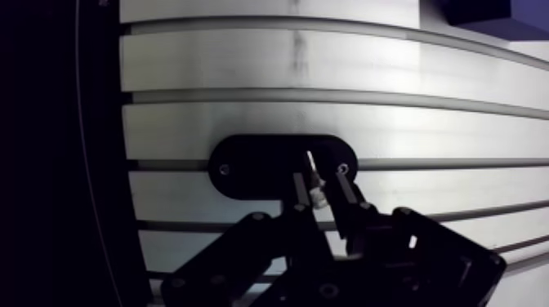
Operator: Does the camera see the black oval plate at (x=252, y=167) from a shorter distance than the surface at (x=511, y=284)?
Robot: Yes.
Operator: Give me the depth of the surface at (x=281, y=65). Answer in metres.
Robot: That's 0.204 m.
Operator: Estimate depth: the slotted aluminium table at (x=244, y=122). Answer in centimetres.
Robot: 21.5 cm or so.
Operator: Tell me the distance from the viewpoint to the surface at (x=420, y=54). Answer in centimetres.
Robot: It's about 20.4 cm away.
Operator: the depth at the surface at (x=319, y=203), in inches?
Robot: It's about 6.9 in away.
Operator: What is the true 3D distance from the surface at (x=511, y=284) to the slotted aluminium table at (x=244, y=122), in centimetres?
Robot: I get 36.3 cm.
